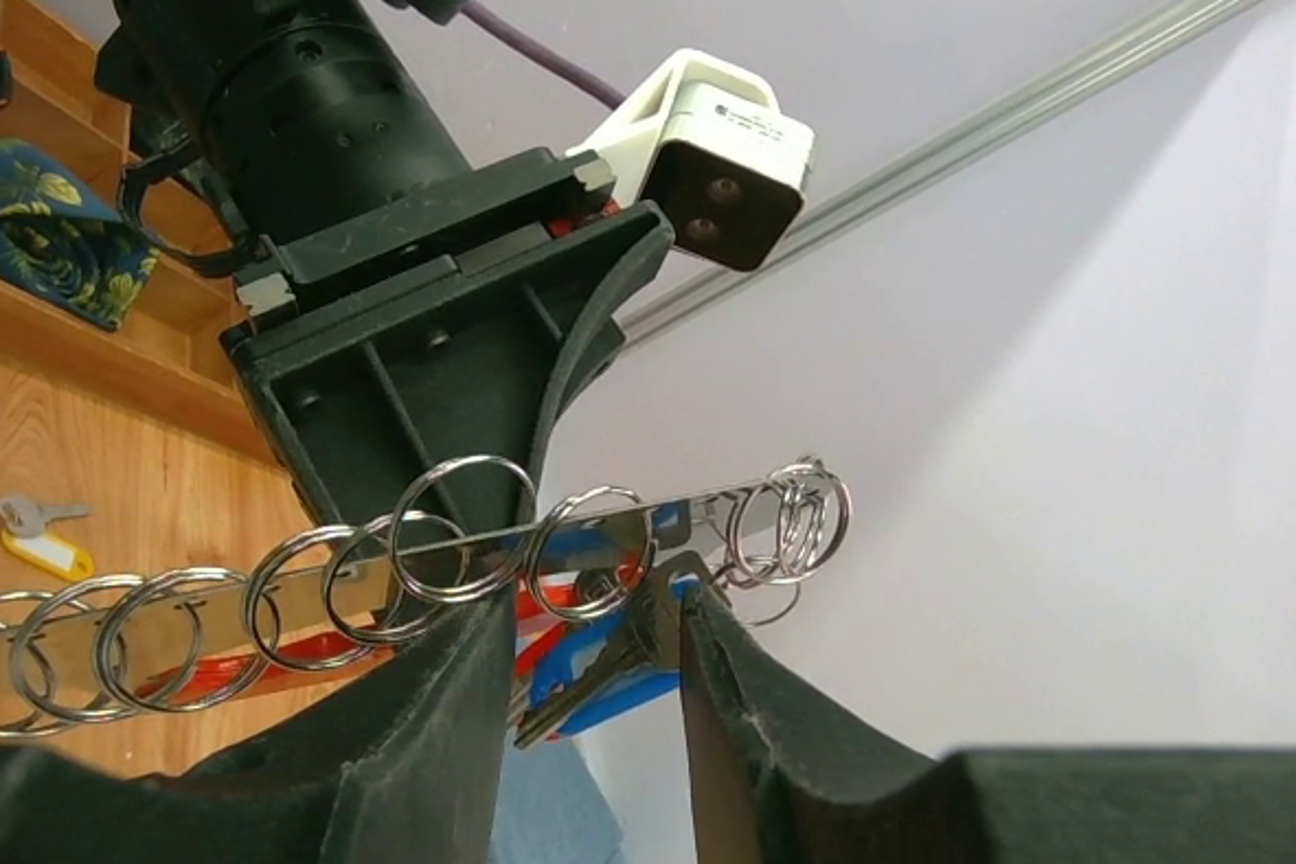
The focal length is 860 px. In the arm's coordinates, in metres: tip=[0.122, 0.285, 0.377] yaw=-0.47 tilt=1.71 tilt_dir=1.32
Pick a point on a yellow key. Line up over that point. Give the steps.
Yellow key: at (51, 553)
Going straight down, the gripper lands at: (594, 604)
Gap right in the image ≈ -0.002 m
Gap up in the image ≈ 0.244 m
Image right, in the arm's axes = (cos(yaw), sin(yaw)) = (cos(-0.47), sin(-0.47)) = (0.892, -0.453)
Image up, in the arm's axes = (-sin(yaw), cos(yaw)) = (0.453, 0.892)
Move = gap right * image right + gap up * image up = -0.002 * (0.892, -0.453) + 0.244 * (0.453, 0.892) = (0.109, 0.219) m
Target = tip + move = (0.122, 0.285) + (0.109, 0.219) = (0.231, 0.504) m
Length of the move = sqrt(0.109^2 + 0.219^2) = 0.245 m
Lined up before moving (within 0.02 m)? 0.245 >= 0.02, so no
